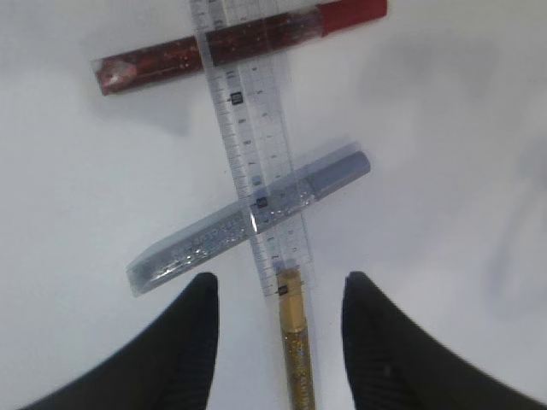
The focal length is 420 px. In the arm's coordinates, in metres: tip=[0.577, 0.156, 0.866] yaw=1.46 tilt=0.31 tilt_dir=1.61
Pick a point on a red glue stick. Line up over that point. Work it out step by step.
Red glue stick: pixel (239, 47)
Where the gripper would land: (220, 196)
Error right in the picture ~ 0.009 m
Error up in the picture ~ 0.068 m
Picture right, in the arm's axes = (cos(yaw), sin(yaw)) = (cos(1.46), sin(1.46)) = (0.111, 0.994)
Picture up, in the arm's axes = (-sin(yaw), cos(yaw)) = (-0.994, 0.111)
Move = error right * picture right + error up * picture up = 0.009 * (0.111, 0.994) + 0.068 * (-0.994, 0.111) = (-0.067, 0.016) m
New position = tip + move = (0.577, 0.156) + (-0.067, 0.016) = (0.510, 0.172) m
Distance to move = sqrt((-0.067)**2 + 0.016**2) = 0.069 m
Lined up before moving (within 0.02 m)? 0.069 >= 0.02, so no
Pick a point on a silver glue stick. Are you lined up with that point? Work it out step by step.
Silver glue stick: pixel (248, 222)
Where the gripper would land: (220, 196)
Error right in the picture ~ 0.012 m
Error up in the picture ~ -0.012 m
Picture right, in the arm's axes = (cos(yaw), sin(yaw)) = (cos(1.46), sin(1.46)) = (0.111, 0.994)
Picture up, in the arm's axes = (-sin(yaw), cos(yaw)) = (-0.994, 0.111)
Move = error right * picture right + error up * picture up = 0.012 * (0.111, 0.994) + (-0.012) * (-0.994, 0.111) = (0.013, 0.011) m
New position = tip + move = (0.577, 0.156) + (0.013, 0.011) = (0.590, 0.167) m
Distance to move = sqrt(0.013**2 + 0.011**2) = 0.017 m
Lined up (within 0.02 m)? 0.017 < 0.02, so yes
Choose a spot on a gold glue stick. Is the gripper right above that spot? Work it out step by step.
Gold glue stick: pixel (295, 342)
Where the gripper would land: (220, 196)
Error right in the picture ~ 0.037 m
Error up in the picture ~ -0.085 m
Picture right, in the arm's axes = (cos(yaw), sin(yaw)) = (cos(1.46), sin(1.46)) = (0.111, 0.994)
Picture up, in the arm's axes = (-sin(yaw), cos(yaw)) = (-0.994, 0.111)
Move = error right * picture right + error up * picture up = 0.037 * (0.111, 0.994) + (-0.085) * (-0.994, 0.111) = (0.089, 0.027) m
New position = tip + move = (0.577, 0.156) + (0.089, 0.027) = (0.666, 0.183) m
Distance to move = sqrt(0.089**2 + 0.027**2) = 0.093 m
Lined up (within 0.02 m)? 0.093 >= 0.02, so no
